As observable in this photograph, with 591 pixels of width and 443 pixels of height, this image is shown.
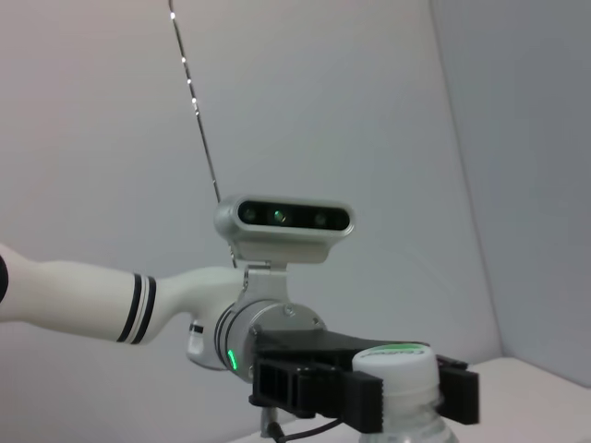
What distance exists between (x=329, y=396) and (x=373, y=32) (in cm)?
67.9

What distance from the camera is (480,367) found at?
845 mm

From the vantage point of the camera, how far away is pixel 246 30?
79.7 cm

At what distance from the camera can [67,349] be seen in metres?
0.753

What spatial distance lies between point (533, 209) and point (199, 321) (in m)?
0.465

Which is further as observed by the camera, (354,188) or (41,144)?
(354,188)

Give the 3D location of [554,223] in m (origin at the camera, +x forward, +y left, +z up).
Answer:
(0.682, -0.306, -0.001)

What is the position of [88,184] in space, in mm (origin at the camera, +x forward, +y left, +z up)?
(755, 286, 52)

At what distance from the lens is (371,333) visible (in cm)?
84.7

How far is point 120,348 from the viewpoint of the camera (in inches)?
30.21

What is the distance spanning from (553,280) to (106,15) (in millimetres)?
678

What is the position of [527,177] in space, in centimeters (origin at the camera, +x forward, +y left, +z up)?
(71.2, -28.6, 5.7)

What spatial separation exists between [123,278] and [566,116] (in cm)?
49.2

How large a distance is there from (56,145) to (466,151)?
1.893ft

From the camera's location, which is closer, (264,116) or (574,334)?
(574,334)

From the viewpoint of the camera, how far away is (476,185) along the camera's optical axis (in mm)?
835

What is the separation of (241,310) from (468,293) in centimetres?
58.4

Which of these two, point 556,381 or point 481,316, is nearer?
point 556,381

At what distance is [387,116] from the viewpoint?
0.845m

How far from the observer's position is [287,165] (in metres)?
0.816

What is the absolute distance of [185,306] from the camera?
1.513 feet
